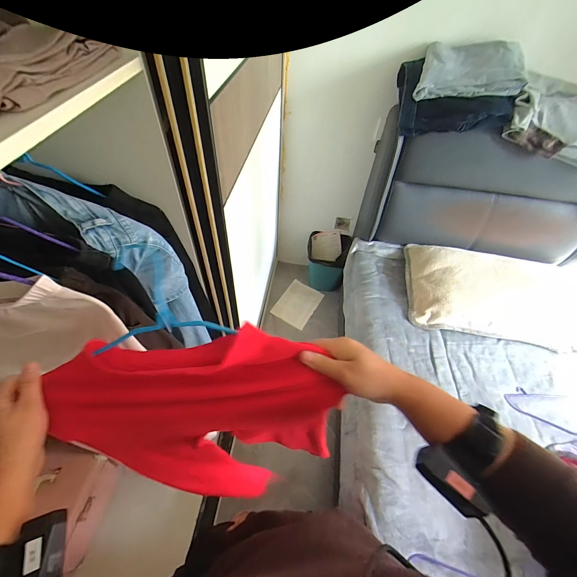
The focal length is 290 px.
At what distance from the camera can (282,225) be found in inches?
72.89

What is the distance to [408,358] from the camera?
1.060m

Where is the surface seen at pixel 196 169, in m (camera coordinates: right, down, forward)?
(-0.172, -0.221, 0.540)

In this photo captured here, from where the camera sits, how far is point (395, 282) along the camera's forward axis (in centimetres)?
124.5

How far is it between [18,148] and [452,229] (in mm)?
1399

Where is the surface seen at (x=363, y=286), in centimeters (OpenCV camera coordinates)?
(31.8, -1.0, 123.6)

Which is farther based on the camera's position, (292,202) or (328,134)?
(292,202)

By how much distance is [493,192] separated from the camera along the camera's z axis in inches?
44.80

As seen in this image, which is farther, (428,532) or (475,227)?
(475,227)

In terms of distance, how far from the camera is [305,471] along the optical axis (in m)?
1.232

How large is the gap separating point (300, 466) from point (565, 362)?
1.094 metres

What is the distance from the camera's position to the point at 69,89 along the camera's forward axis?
0.325 m

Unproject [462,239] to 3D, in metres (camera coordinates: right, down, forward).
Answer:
(0.769, -0.216, 1.283)

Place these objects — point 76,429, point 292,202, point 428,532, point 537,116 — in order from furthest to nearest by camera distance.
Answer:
point 292,202, point 537,116, point 428,532, point 76,429

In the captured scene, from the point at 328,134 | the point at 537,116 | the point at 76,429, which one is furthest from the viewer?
the point at 328,134

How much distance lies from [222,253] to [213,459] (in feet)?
1.504

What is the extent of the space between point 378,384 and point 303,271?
1.587 metres

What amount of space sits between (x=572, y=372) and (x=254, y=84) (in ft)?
4.639

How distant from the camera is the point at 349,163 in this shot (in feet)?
4.820

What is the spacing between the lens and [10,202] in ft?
1.719

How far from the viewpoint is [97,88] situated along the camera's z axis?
0.354 m

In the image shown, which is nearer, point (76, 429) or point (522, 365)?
point (76, 429)

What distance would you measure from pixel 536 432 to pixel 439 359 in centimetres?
34.6
